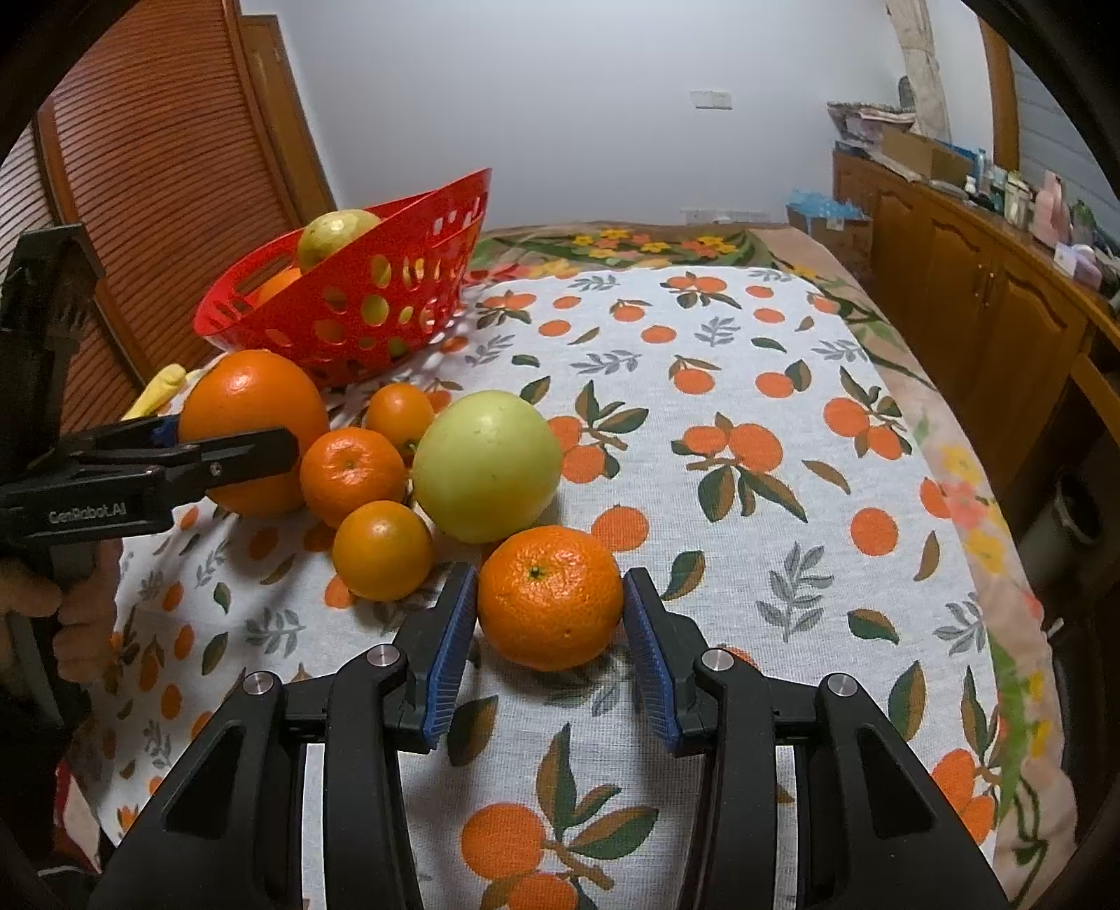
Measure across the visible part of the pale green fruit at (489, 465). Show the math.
Real size: about 5.1 cm
Edges: (429, 515), (546, 420)
Apparent size = sqrt((546 - 429)^2 + (515 - 420)^2) = 151 px
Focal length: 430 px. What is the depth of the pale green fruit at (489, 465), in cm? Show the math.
Distance = focal length * real size / apparent size = 430 * 5.1 / 151 = 14.5 cm
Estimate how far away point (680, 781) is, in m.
0.092
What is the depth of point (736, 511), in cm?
15.0
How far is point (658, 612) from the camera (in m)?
0.093
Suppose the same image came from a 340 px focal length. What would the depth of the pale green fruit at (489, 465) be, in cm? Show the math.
Distance = focal length * real size / apparent size = 340 * 5.1 / 151 = 11.5 cm
